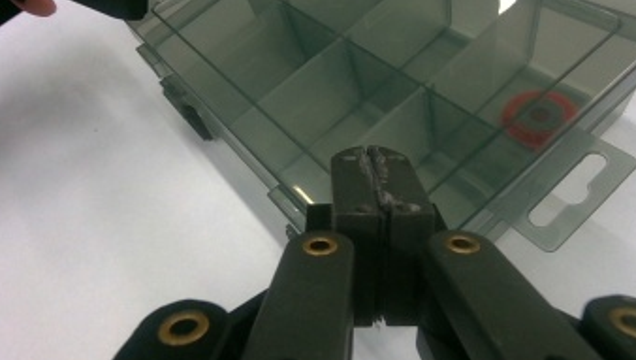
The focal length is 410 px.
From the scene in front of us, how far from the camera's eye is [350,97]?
7.89 inches

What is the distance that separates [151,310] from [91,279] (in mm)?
43

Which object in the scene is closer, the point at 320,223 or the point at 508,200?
the point at 320,223

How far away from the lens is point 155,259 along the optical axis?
0.649ft

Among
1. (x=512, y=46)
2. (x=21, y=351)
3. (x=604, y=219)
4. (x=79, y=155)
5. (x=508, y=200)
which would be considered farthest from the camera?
(x=79, y=155)

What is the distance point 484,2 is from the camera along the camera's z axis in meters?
0.19

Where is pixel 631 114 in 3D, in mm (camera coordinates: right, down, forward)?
(131, -28, 165)

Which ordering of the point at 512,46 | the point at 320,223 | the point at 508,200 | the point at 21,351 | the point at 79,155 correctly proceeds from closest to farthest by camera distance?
the point at 320,223 < the point at 508,200 < the point at 512,46 < the point at 21,351 < the point at 79,155

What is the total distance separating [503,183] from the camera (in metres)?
0.12

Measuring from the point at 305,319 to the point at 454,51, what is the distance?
0.19 metres

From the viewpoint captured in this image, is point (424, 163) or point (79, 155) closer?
point (424, 163)

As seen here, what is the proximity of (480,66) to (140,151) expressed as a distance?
0.19m

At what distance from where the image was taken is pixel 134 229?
21.2 centimetres

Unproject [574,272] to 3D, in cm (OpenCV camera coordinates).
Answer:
(9.2, 3.3, 14.0)

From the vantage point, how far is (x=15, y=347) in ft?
0.64

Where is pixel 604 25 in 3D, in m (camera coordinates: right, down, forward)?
(0.106, -0.057, 0.147)

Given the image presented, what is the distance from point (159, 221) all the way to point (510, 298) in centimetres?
18.8

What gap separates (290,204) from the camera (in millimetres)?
138

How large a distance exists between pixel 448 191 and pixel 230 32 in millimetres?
157

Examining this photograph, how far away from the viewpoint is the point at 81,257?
21.3 cm

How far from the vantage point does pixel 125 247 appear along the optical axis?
207mm

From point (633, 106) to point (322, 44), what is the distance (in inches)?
5.48
